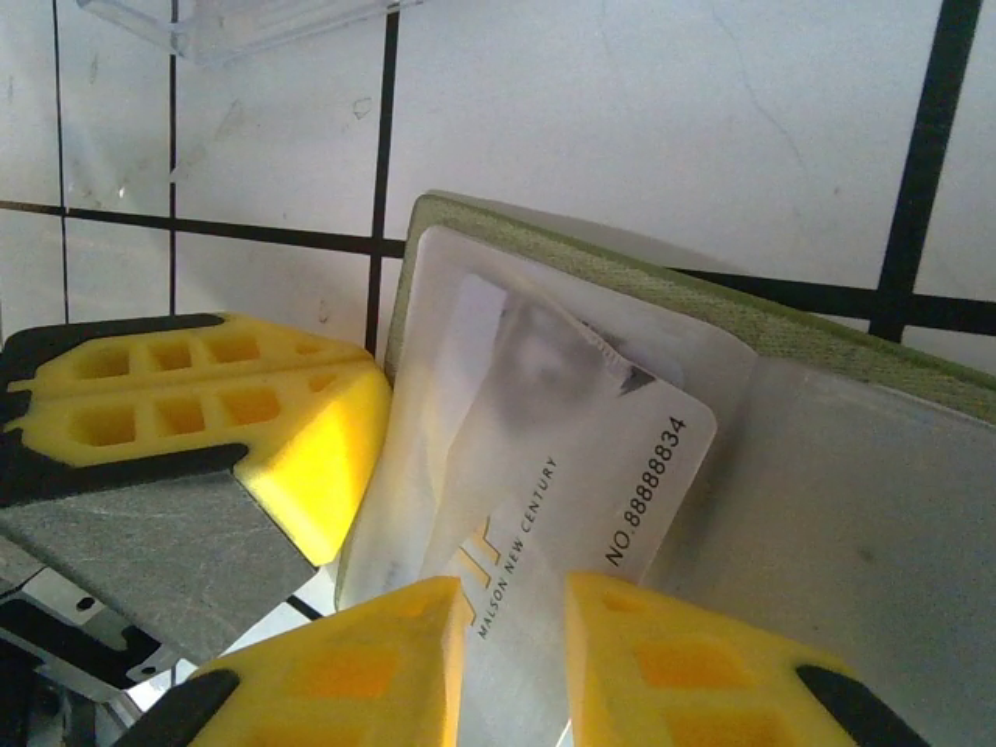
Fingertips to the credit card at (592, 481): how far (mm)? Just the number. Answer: 23
